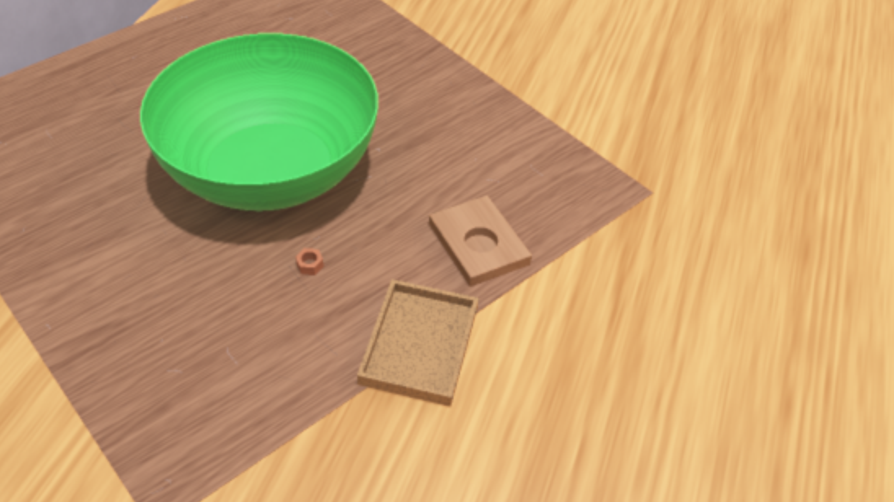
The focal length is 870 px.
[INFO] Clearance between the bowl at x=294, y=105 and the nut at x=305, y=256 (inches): 1.2 inches
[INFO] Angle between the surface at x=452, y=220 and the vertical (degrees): 90 deg
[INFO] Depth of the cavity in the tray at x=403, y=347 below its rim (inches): 0.3 inches
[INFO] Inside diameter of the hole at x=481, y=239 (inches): 0.9 inches
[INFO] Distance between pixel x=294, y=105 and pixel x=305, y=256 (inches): 5.7 inches
